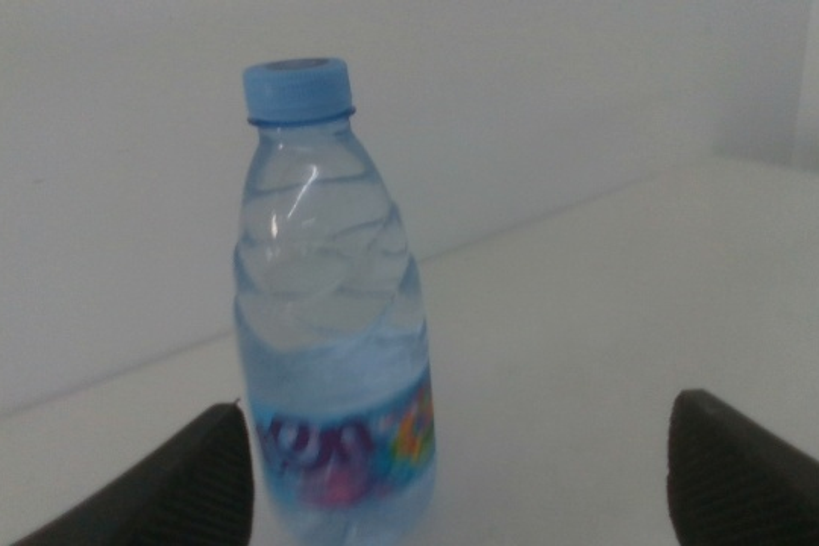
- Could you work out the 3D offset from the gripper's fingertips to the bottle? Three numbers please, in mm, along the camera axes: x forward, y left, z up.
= 103, 37, 16
